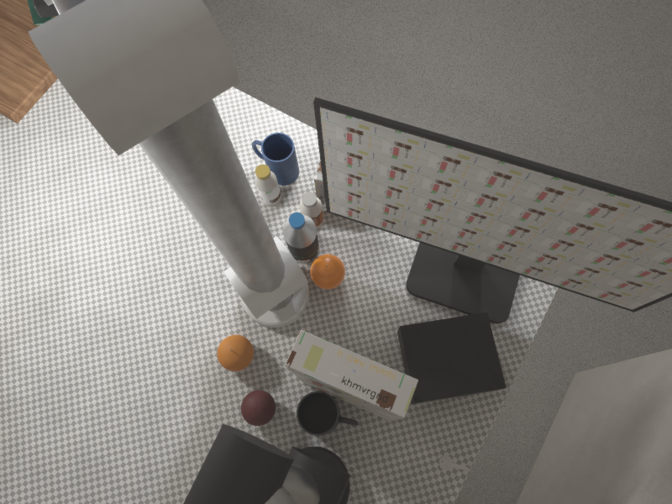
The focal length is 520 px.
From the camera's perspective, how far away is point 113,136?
399 millimetres

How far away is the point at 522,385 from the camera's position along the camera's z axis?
5.811 feet

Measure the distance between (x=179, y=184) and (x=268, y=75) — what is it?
5.886 ft

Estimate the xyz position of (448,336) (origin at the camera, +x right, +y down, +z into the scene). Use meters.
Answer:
(0.218, 0.163, 1.008)

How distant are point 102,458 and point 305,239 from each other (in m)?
0.579

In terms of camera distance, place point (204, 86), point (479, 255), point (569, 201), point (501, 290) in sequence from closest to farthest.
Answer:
point (204, 86), point (569, 201), point (479, 255), point (501, 290)

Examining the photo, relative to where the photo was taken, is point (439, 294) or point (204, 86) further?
point (439, 294)

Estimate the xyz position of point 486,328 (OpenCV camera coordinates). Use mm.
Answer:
(291, 148, 1011)

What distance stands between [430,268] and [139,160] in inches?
28.14

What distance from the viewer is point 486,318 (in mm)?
1017

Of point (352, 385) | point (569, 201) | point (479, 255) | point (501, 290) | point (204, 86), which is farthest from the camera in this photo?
point (501, 290)

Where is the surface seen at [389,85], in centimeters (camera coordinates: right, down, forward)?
(22.1, -69.1, 217.1)

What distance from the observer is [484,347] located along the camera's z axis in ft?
3.280

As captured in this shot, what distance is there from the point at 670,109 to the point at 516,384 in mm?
1292

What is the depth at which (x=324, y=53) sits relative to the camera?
7.322ft

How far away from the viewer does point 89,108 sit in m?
0.377

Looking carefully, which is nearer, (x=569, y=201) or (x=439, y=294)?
(x=569, y=201)

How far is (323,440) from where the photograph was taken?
1017 mm

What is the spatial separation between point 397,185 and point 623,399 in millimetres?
942

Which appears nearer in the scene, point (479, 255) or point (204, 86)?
point (204, 86)

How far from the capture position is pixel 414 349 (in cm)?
100.3

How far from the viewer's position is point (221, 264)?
1.139 metres

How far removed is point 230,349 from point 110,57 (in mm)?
720
